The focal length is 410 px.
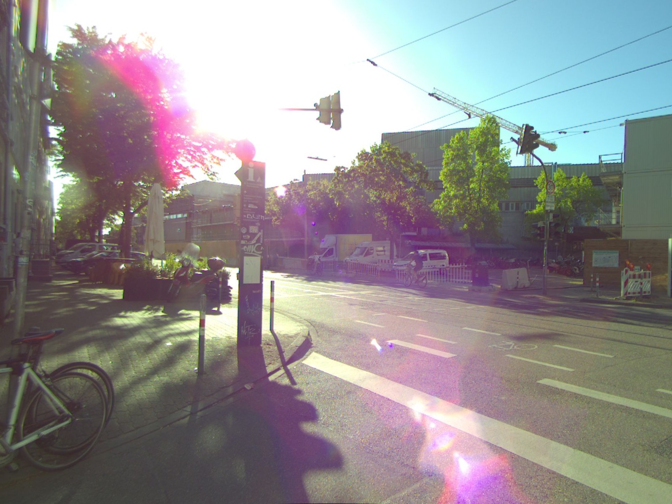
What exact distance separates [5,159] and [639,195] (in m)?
28.8

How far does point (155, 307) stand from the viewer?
9794mm

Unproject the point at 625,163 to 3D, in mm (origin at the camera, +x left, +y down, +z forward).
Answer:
(-15838, -4679, 22795)

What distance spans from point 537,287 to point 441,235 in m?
40.4

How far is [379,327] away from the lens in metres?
8.67

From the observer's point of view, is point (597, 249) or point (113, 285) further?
point (597, 249)

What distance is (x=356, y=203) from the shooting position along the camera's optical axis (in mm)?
31755

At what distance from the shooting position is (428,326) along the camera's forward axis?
346 inches

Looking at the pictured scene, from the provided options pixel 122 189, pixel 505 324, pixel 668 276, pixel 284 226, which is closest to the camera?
pixel 505 324

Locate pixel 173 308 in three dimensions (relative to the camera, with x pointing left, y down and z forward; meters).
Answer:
(3.87, 1.28, 9.79)

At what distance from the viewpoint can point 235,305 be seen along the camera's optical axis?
6372mm

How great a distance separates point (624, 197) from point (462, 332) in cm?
2029

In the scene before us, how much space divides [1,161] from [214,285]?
739 centimetres

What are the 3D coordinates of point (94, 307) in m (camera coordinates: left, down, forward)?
(5.33, 1.17, 9.08)

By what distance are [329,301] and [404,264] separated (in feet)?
45.0

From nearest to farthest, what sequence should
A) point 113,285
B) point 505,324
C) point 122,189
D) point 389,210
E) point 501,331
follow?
point 501,331 < point 505,324 < point 113,285 < point 122,189 < point 389,210

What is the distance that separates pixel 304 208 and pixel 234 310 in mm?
37937

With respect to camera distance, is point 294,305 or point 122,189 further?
point 122,189

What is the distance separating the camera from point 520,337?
304 inches

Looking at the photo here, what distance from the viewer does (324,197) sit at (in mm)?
45509

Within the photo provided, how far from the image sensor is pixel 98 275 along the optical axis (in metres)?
17.2

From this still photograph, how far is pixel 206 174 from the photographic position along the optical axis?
24.2 m

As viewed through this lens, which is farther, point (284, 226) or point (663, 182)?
point (284, 226)
